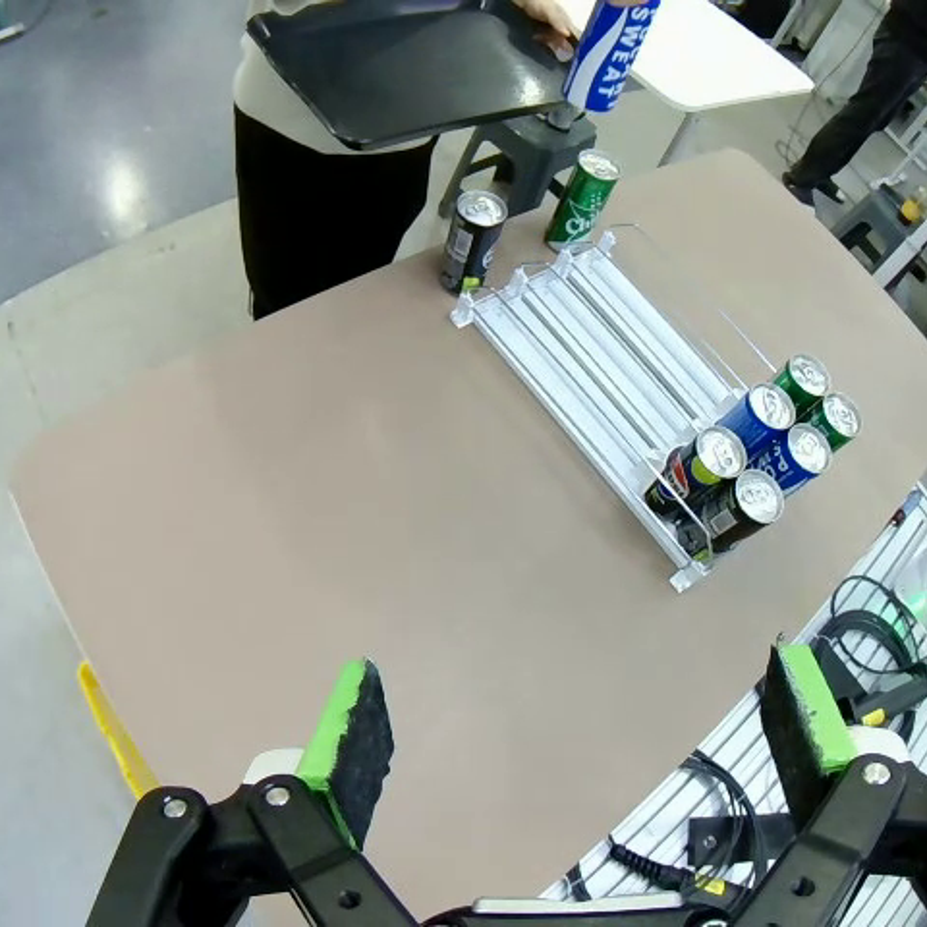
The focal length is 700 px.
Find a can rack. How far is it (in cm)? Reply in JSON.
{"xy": [613, 362], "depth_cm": 77.4}
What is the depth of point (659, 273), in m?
0.87
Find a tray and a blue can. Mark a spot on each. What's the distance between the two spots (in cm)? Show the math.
Tray: at (389, 72), depth ≈ 60.7 cm
Blue can: at (761, 416), depth ≈ 62.2 cm
Gap across the image ≈ 49.4 cm
Depth gap = 62.2 − 60.7 = 1.5 cm
Distance = √(gap across the image² + depth gap²) = √(49.4² + 1.5²) = 49.4 cm
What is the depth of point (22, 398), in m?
1.39
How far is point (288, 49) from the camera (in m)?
0.58
